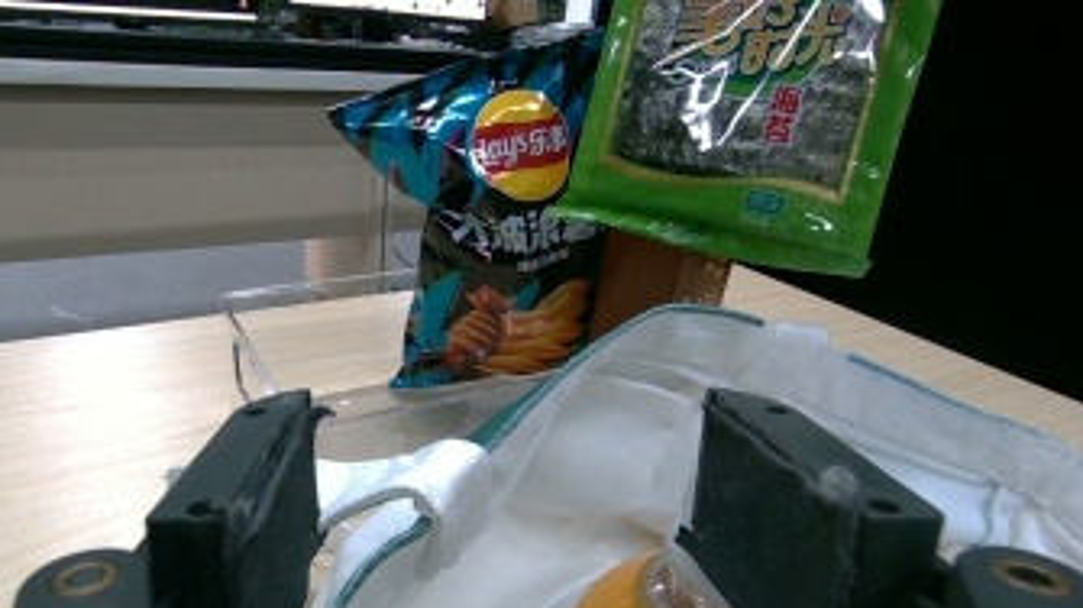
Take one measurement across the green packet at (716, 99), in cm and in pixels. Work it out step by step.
Actual size ≈ 12.7 cm
Edge pixels: (598, 68), (895, 146)
Size in the image = √((895 − 598)² + (146 − 68)²) = 307 px
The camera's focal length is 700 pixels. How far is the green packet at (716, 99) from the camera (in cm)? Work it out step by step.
Distance = focal length × actual size ÷ size in the image = 700 × 12.7 ÷ 307 = 29.0 cm
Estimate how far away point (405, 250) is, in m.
1.880
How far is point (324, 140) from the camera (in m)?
1.641
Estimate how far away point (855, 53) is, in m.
0.265
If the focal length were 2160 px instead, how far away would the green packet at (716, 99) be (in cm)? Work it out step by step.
Distance = focal length × actual size ÷ size in the image = 2160 × 12.7 ÷ 307 = 89.4 cm
